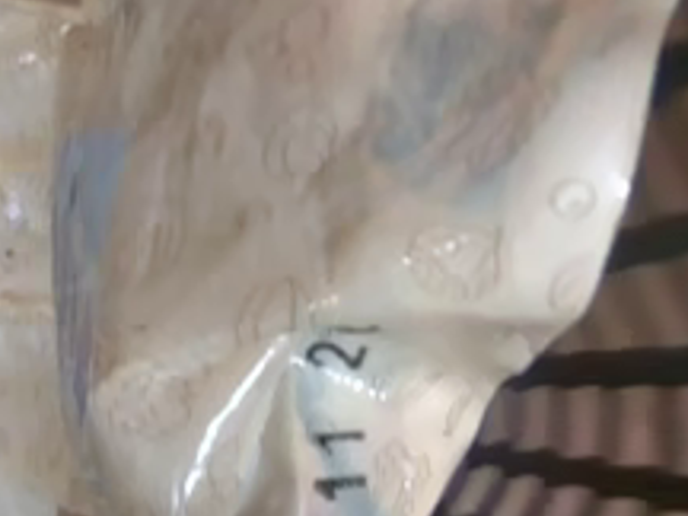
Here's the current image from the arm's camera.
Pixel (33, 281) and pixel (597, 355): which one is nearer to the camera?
Pixel (33, 281).
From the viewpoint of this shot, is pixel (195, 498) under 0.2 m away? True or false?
True.
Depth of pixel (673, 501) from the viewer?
Approx. 0.268 m.
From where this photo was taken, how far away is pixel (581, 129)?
Approx. 0.079 m.
